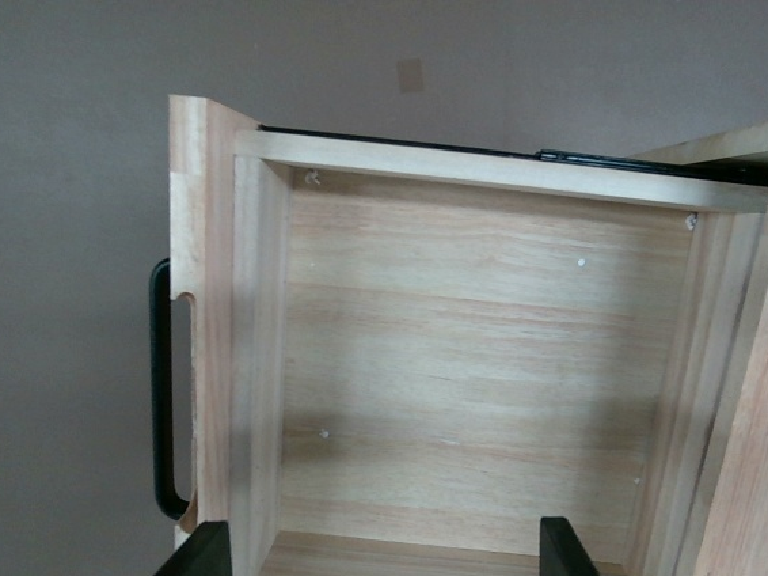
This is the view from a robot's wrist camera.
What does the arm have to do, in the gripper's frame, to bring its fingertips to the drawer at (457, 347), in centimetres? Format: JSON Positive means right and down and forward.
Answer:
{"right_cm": 3.9, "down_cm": -1.0, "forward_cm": 20.0}
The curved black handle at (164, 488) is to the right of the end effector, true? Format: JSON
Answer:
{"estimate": false}
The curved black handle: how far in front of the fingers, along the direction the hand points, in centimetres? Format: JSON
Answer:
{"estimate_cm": 15.6}
